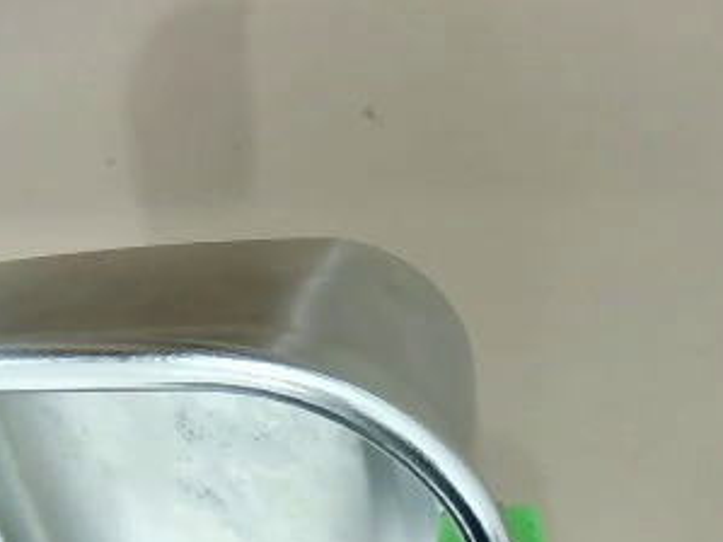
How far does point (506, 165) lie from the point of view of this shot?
Somewhere near 23.7 cm.
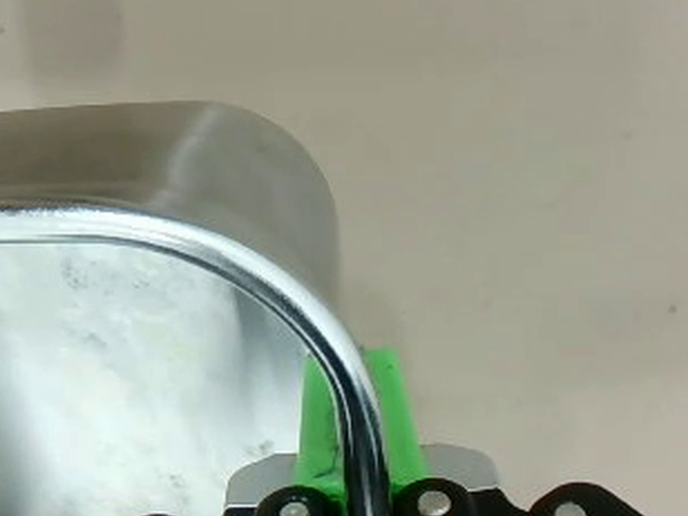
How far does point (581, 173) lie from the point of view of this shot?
Somewhere near 24.5 cm.
